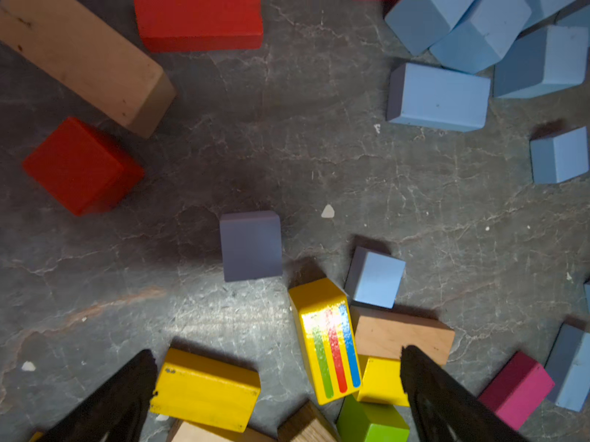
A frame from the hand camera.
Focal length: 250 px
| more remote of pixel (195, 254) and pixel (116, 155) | Pixel (195, 254) |
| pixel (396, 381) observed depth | 6.8 inches |
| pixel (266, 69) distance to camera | 5.5 inches |
